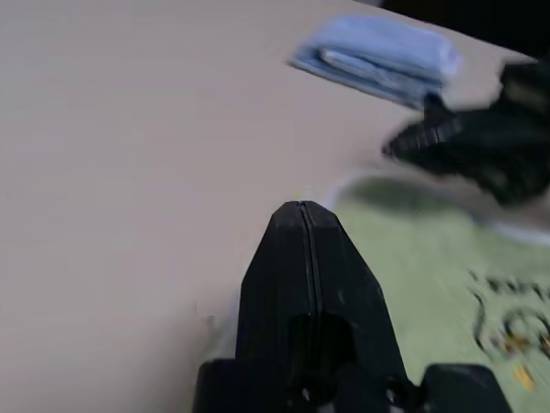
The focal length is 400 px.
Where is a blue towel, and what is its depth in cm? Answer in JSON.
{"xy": [398, 62], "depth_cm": 41.5}
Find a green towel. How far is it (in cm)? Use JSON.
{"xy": [479, 296], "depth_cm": 23.2}
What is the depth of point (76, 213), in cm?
24.6
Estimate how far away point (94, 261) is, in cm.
22.1
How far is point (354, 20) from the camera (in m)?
0.493
